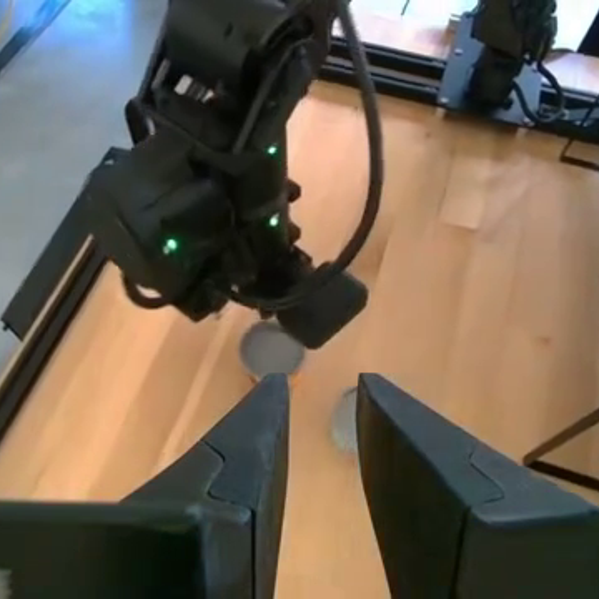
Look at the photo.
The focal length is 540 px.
- side offset from the jaws to the loose can: 1.3 cm to the left
- fingers to the loose can forward along the gripper's axis: 40.8 cm
